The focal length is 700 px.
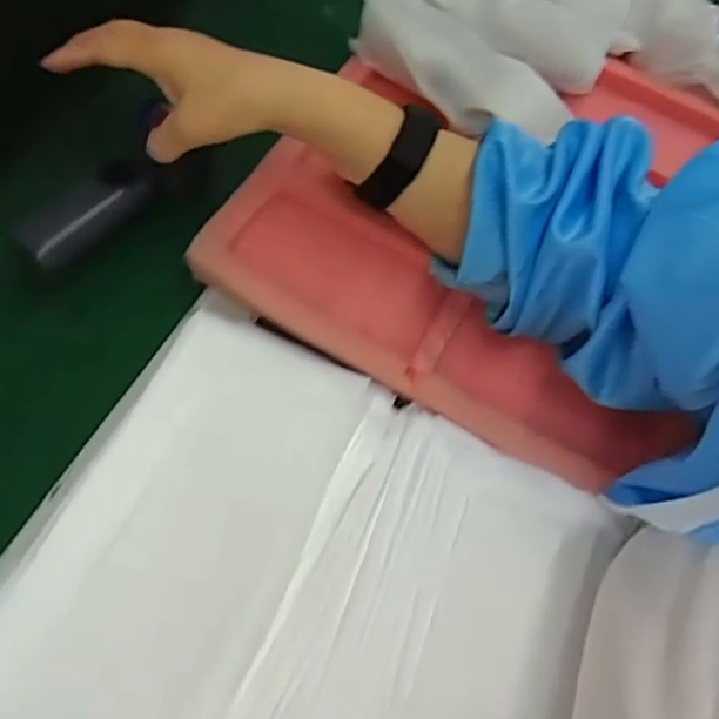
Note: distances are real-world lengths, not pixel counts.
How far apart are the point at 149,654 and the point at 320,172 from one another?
305 millimetres

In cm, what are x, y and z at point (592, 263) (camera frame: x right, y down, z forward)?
(12.6, -5.3, 36.6)

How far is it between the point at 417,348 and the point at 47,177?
44.7cm

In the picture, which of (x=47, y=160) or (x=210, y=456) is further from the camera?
(x=47, y=160)

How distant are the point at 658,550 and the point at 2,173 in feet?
2.122

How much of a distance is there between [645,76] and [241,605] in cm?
49.0

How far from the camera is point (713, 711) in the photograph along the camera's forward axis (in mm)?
253

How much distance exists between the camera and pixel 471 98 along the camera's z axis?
47.9 centimetres

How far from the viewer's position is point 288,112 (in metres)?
0.395

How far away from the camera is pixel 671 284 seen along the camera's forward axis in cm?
32.4

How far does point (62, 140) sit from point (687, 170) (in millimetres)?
567

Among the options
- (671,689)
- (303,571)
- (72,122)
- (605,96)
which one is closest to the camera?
(671,689)

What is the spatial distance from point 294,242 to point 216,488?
0.530 ft

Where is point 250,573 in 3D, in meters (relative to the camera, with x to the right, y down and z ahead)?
(-0.063, 0.123, 0.434)

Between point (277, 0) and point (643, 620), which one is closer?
point (643, 620)

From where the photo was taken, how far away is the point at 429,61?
48.3cm

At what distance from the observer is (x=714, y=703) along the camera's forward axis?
254mm

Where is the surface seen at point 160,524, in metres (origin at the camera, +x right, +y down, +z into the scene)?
(-0.115, 0.093, 0.427)

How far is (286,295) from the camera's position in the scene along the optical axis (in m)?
0.444

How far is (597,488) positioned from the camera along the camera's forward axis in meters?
0.400

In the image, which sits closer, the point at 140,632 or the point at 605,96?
the point at 140,632

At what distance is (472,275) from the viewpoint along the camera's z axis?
400 millimetres

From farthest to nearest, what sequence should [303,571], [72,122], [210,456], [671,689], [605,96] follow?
[72,122] > [605,96] > [210,456] > [303,571] > [671,689]
